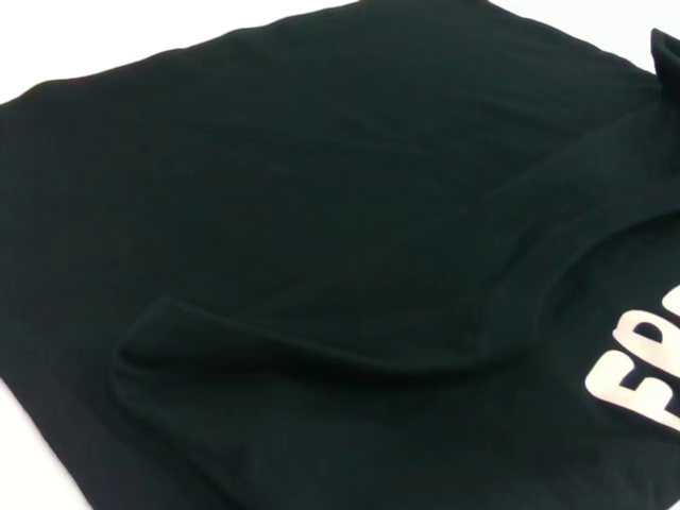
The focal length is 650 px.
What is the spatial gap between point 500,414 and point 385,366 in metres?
0.051

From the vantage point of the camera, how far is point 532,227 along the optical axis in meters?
0.364

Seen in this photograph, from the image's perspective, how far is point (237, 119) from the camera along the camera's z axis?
0.430 m

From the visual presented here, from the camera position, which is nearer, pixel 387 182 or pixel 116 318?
pixel 116 318

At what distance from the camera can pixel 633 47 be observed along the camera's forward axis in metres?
0.577

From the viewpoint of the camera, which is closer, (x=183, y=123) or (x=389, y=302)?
(x=389, y=302)

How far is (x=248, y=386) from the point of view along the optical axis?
0.895 feet

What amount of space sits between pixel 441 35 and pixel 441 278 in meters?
0.295

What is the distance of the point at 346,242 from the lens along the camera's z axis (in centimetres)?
34.4

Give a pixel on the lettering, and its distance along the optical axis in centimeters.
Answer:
(642, 387), 28.6 centimeters

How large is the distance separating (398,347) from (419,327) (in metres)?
0.017

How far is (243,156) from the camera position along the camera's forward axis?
1.309 feet

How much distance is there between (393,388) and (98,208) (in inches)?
7.50

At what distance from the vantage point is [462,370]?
0.283 meters

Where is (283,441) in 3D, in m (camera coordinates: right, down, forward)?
(-0.019, 0.071, 0.253)

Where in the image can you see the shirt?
(319, 213)

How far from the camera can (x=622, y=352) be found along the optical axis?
0.302 meters

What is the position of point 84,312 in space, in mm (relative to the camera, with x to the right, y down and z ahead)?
(-113, 25, 297)

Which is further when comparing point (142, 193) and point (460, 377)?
point (142, 193)
